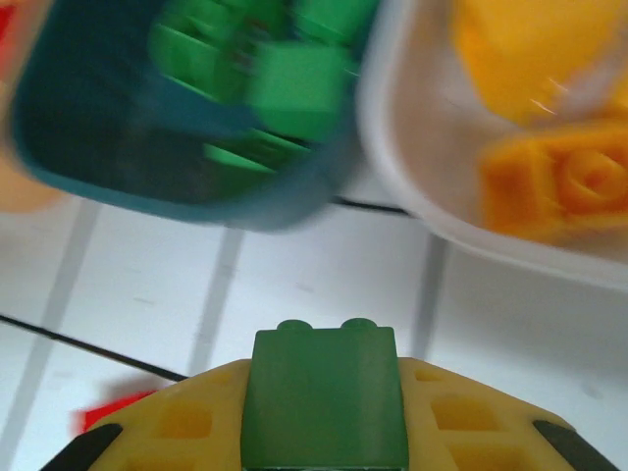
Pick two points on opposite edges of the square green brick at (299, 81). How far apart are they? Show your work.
True size ~ 4.2 cm
Edges: (286, 136), (309, 44)
Size in pixels = sqrt((309 - 286)**2 + (136 - 44)**2) = 95 px
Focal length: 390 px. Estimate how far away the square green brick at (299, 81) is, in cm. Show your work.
Distance = focal length * true size / size in pixels = 390 * 4.2 / 95 = 17.2 cm
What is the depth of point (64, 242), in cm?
23.0
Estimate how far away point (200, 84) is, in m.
0.188
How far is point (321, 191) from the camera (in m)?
0.152
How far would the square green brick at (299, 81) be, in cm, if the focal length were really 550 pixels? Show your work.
Distance = focal length * true size / size in pixels = 550 * 4.2 / 95 = 24.3 cm
